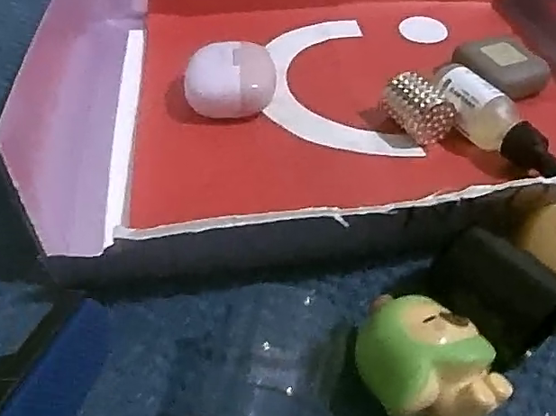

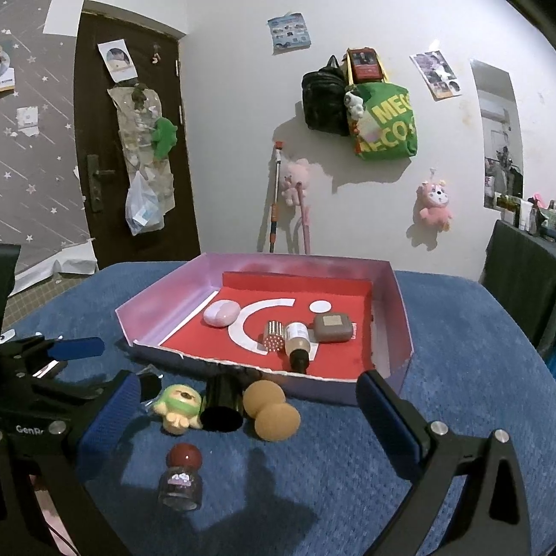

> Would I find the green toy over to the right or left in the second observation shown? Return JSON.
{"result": "left"}
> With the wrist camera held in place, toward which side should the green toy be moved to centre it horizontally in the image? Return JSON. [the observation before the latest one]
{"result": "left"}
